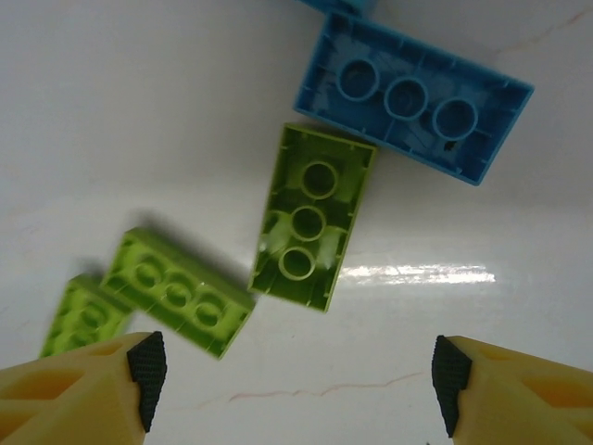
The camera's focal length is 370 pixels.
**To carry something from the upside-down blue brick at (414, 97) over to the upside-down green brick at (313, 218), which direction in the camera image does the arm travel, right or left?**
Left

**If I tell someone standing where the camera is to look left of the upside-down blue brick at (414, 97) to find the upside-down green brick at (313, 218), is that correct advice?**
Yes

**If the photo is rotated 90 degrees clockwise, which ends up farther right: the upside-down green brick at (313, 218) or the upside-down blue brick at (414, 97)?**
The upside-down blue brick

